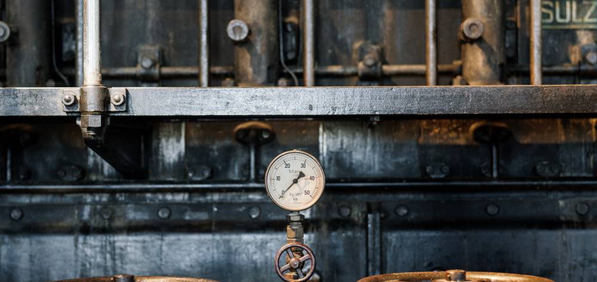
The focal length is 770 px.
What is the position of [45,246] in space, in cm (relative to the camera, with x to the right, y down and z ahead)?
(-102, 42, 307)

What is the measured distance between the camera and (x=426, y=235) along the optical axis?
10.0ft

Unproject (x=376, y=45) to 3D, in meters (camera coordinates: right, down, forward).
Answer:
(0.32, -0.39, 3.17)

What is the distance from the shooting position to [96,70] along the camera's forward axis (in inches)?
97.7

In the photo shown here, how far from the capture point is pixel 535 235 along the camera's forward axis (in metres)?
3.06

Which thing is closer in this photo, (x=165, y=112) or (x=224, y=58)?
(x=165, y=112)

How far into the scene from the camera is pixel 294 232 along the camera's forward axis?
8.05 ft

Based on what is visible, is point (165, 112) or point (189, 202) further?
point (189, 202)

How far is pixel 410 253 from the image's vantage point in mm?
3057

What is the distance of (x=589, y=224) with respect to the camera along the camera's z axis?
3072 mm

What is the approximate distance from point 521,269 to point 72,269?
1.79m

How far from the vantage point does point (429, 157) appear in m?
3.15

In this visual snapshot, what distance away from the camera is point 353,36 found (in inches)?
126

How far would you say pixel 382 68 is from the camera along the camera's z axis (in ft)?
10.2

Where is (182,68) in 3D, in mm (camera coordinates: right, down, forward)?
(-473, -295, 3127)

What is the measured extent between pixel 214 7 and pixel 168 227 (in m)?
0.92

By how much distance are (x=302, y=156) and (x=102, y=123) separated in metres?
0.66

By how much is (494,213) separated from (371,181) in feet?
1.66

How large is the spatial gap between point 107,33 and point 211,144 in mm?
633

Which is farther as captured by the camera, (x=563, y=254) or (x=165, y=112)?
(x=563, y=254)

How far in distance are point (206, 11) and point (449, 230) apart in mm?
1276
